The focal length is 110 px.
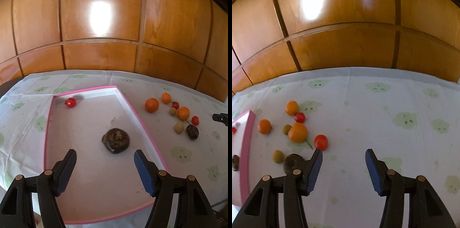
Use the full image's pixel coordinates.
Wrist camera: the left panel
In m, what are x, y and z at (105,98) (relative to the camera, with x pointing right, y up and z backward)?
(-0.025, 0.046, -0.307)

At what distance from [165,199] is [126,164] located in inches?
5.29

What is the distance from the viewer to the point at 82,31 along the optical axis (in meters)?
0.378

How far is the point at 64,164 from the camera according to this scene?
7.5cm

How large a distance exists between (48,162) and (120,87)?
0.311 meters

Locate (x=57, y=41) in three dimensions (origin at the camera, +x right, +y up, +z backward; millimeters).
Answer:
(-276, 381, -401)

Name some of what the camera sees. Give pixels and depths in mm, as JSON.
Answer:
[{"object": "dark brown fruit", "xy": [116, 141], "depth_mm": 178}, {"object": "red tomato", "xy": [71, 102], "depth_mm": 260}]

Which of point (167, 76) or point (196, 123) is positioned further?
point (167, 76)

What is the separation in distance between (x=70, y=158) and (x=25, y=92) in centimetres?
44.2

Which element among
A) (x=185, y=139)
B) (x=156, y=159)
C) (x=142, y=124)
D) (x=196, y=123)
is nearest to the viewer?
(x=156, y=159)

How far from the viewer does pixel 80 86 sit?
0.353m

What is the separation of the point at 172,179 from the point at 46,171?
97 millimetres

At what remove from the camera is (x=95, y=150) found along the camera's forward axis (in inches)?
7.39

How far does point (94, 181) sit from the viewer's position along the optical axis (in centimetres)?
14.4

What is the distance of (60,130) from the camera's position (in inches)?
8.37

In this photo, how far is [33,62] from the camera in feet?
1.538

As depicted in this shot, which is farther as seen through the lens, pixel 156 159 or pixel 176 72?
pixel 176 72

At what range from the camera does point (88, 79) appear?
1.310ft
